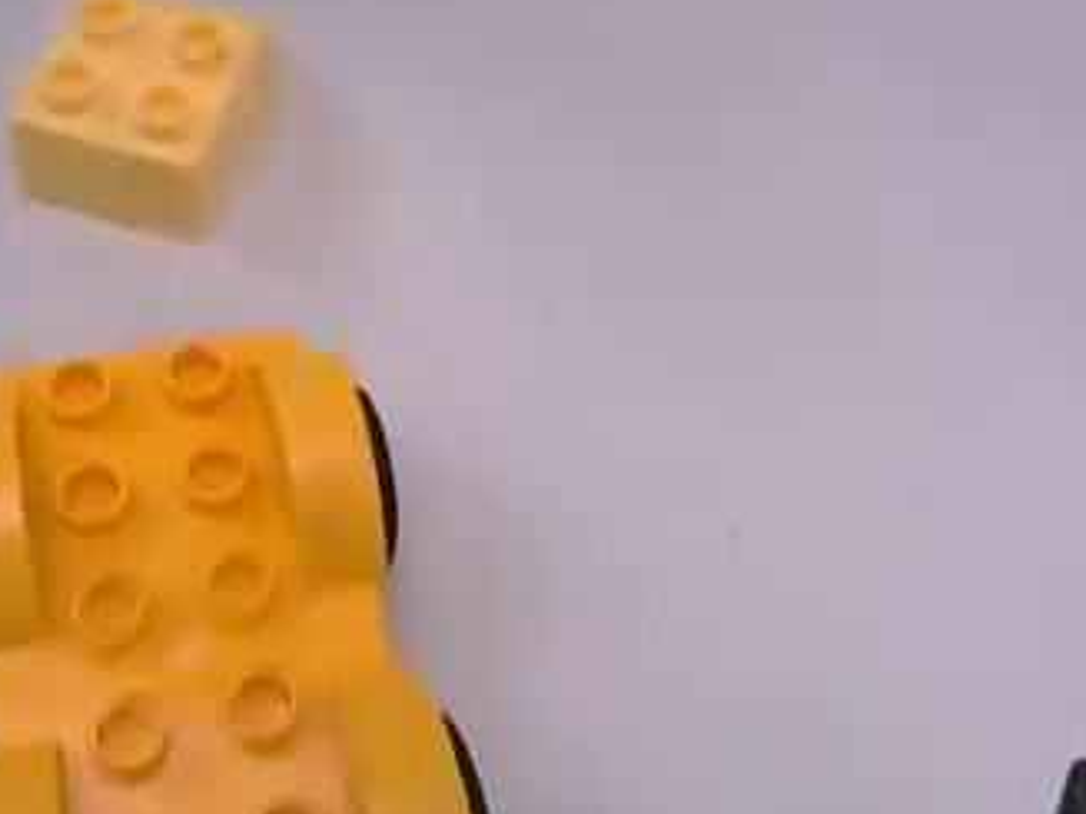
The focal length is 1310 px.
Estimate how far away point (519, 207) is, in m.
0.234
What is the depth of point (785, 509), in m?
0.206
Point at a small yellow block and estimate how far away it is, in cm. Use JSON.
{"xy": [141, 101], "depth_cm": 20.7}
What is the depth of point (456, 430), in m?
0.207
